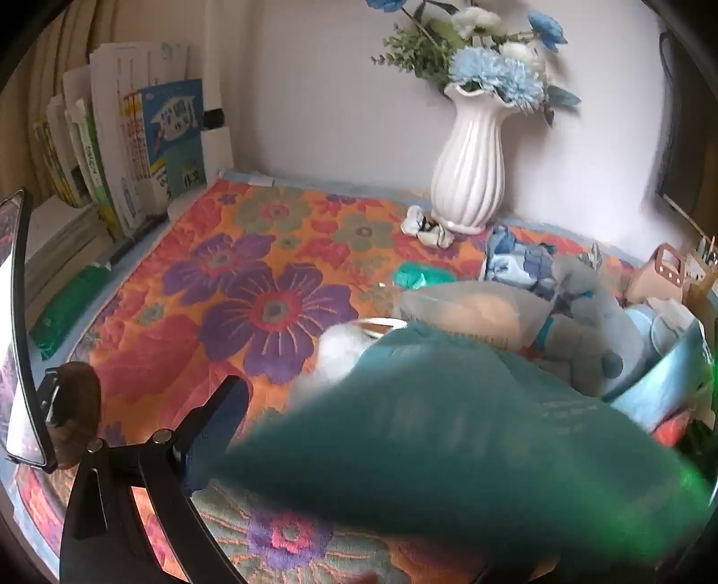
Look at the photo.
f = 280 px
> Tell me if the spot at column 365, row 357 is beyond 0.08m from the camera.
yes
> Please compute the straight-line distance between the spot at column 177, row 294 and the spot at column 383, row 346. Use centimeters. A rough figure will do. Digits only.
19
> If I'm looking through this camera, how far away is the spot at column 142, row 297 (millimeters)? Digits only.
197
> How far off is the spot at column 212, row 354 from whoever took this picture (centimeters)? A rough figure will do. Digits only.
17
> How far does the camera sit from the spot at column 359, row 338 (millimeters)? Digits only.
134
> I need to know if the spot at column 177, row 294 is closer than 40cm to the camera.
yes
